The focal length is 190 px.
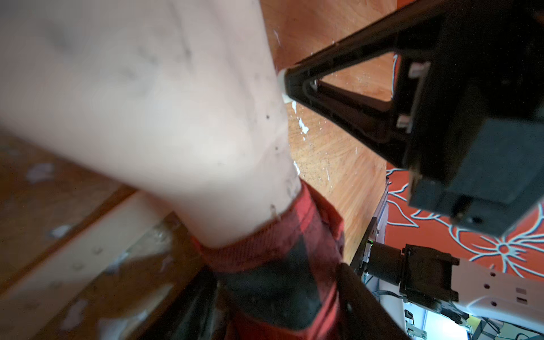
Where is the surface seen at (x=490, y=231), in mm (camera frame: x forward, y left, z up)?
(72, -82, -24)

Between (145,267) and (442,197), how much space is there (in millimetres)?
126

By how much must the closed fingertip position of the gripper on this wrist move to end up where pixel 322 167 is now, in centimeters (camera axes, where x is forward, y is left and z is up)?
(10.5, -5.0, 4.8)

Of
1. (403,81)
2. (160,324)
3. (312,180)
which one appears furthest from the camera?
(312,180)

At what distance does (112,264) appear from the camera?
0.066 metres

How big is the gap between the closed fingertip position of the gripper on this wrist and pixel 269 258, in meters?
0.031

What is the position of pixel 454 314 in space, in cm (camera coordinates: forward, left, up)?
(30.5, -28.7, -22.7)

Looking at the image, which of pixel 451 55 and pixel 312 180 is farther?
pixel 312 180

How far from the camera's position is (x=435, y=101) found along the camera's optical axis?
0.249ft

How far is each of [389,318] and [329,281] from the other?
2.5 centimetres

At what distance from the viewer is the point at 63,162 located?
2.18 inches

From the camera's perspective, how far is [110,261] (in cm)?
6.6

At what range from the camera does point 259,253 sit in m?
0.069

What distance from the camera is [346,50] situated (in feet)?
0.297

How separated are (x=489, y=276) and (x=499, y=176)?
363 mm

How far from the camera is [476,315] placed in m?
0.277

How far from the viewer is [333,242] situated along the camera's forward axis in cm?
9.1

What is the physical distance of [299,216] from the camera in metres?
0.078

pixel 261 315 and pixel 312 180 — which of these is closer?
pixel 261 315

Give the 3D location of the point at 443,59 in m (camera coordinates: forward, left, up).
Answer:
(0.069, -0.061, 0.036)

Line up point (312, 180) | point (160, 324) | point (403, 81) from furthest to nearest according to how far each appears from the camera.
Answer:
point (312, 180)
point (403, 81)
point (160, 324)

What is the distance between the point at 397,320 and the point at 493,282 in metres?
0.230

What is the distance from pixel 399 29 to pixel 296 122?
0.279ft

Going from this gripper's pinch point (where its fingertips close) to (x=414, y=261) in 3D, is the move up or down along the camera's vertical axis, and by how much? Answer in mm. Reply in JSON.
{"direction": "down", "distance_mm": 114}

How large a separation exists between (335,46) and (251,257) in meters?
0.100

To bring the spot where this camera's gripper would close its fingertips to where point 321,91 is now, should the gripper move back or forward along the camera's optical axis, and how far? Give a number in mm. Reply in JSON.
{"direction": "forward", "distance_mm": 27}
